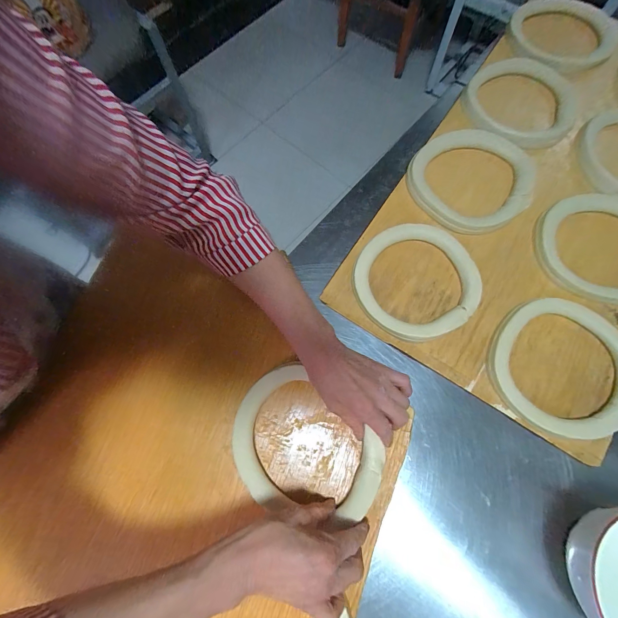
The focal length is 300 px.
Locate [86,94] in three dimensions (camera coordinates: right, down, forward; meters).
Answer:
(-0.150, -0.145, 0.203)

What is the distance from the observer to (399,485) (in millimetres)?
367

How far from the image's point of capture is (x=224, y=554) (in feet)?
0.86

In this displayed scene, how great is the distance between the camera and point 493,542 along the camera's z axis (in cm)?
34.9

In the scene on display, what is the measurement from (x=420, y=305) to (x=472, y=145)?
306mm

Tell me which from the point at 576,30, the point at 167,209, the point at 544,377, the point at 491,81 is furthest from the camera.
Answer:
the point at 576,30

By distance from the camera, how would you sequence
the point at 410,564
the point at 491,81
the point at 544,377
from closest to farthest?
the point at 410,564
the point at 544,377
the point at 491,81

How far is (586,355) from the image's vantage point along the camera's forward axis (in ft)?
1.35

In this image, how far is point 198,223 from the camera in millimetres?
287

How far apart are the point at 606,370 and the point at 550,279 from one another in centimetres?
13.9

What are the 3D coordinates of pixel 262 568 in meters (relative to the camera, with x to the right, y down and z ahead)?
(-0.041, 0.229, 0.266)

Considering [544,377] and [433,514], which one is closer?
[433,514]

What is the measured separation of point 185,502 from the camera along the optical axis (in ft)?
1.18

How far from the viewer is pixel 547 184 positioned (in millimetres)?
500

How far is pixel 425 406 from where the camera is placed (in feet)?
1.29

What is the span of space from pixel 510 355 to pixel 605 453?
14.9 cm

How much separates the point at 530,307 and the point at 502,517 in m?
0.27

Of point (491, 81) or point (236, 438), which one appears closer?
point (236, 438)

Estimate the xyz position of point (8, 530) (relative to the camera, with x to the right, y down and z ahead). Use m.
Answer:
(-0.360, 0.265, 0.360)

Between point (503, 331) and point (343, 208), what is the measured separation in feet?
0.98

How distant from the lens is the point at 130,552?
1.137 feet

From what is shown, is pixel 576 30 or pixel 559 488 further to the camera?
pixel 576 30

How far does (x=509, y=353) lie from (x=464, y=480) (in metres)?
0.17
